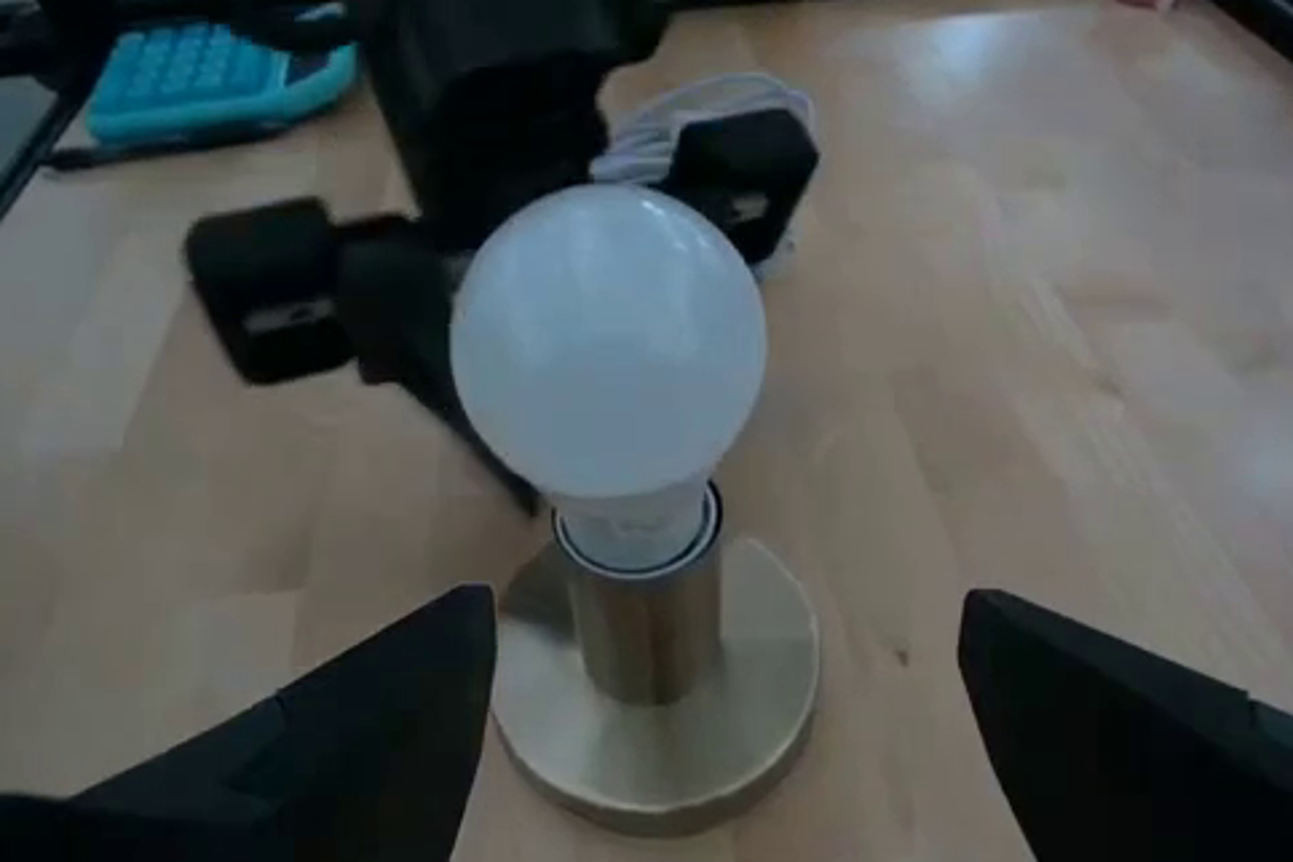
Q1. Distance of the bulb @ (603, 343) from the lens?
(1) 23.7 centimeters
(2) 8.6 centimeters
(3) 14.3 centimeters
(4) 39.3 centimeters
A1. 3

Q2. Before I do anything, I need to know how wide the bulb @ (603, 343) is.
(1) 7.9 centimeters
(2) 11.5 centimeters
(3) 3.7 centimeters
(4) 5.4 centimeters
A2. 4

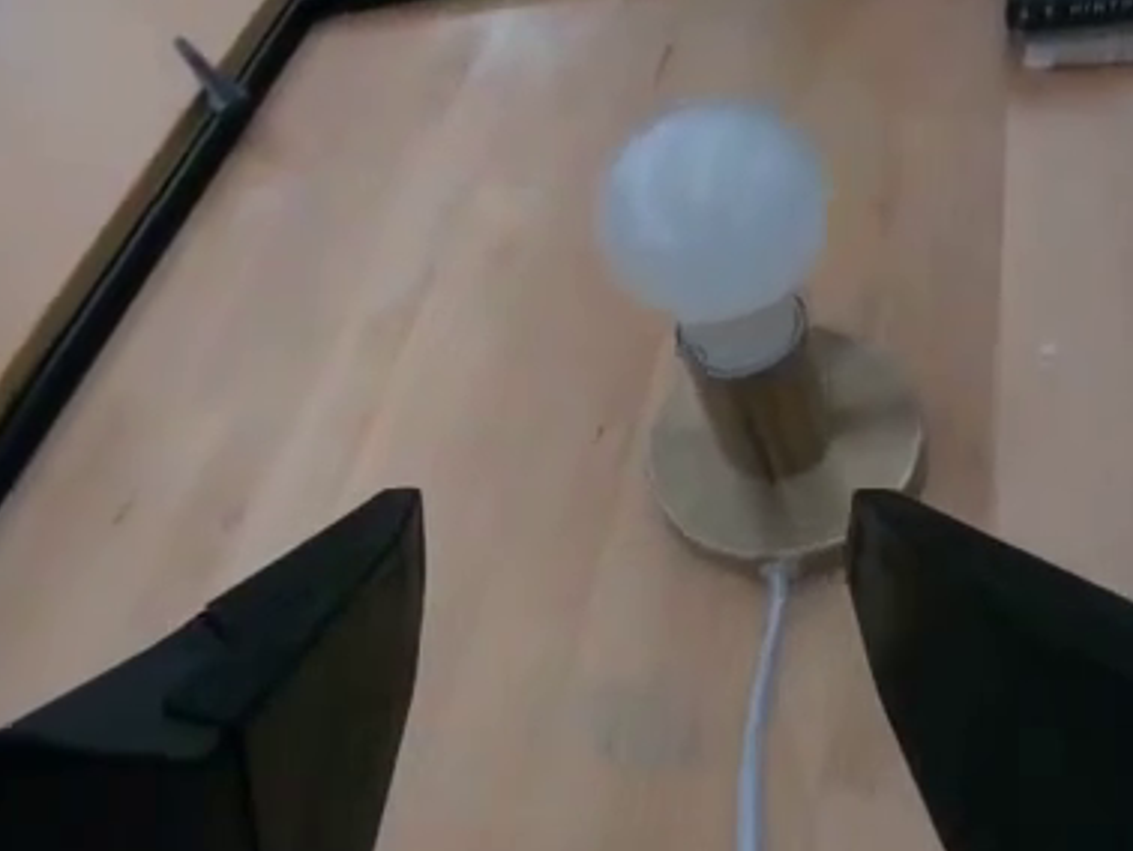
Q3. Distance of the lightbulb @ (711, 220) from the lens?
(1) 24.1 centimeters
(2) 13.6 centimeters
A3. 1

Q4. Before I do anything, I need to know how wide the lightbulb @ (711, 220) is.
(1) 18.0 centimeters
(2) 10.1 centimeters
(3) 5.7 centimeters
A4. 3

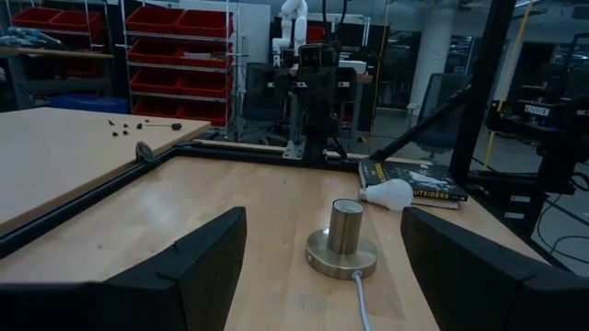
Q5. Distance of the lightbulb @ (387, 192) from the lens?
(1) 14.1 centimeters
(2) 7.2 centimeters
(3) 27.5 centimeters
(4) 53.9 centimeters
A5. 4

